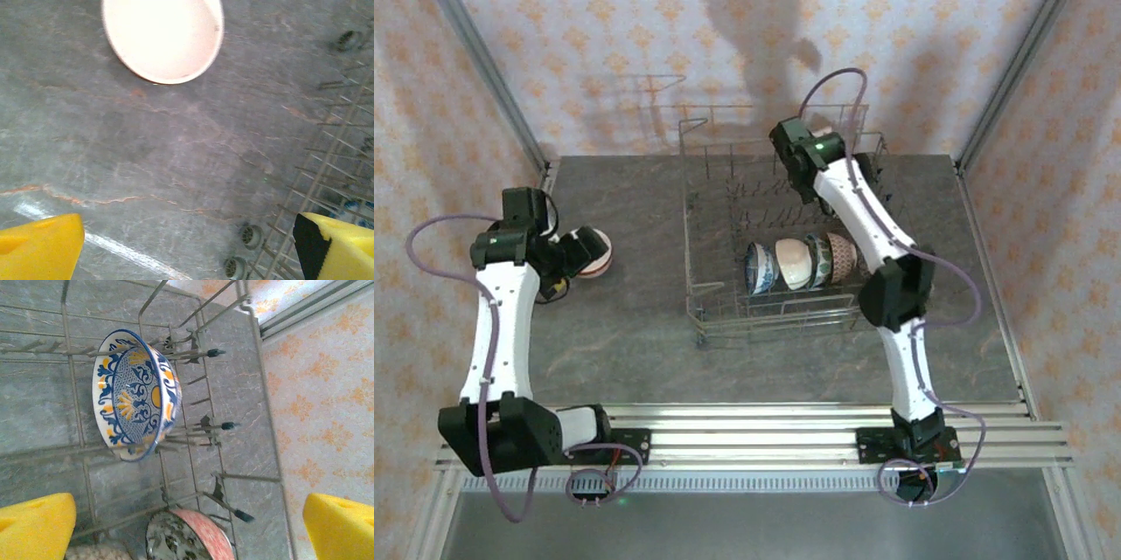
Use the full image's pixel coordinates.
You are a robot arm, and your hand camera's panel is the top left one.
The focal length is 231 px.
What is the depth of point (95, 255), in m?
0.284
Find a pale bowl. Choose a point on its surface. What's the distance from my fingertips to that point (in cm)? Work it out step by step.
Where the fingertips would meet: at (187, 225), depth ≈ 9.4 cm
Pale bowl: at (164, 35), depth ≈ 24.9 cm
Ahead = object depth - fingertip depth = 24.9 - 9.4 = 15.5 cm
Right of the fingertips ≈ -2.3 cm
Down from the fingertips ≈ -15.0 cm
Distance = √(ahead² + right² + down²) = √(15.5² + (-2.3)² + (-15.0)²) = 21.7 cm
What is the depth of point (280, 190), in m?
0.361
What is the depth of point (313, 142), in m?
0.373
